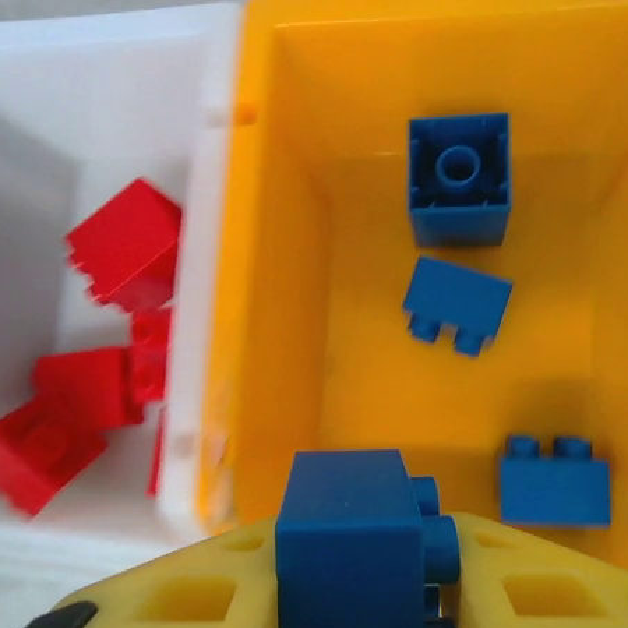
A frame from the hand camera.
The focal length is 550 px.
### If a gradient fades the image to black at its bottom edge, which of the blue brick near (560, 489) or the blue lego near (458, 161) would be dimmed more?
the blue brick

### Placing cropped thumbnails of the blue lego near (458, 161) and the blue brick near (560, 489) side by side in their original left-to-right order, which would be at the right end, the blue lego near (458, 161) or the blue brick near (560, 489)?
the blue brick

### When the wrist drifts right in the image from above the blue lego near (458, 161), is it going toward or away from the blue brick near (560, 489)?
toward

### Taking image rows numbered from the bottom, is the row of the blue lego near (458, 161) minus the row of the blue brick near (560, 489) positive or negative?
positive

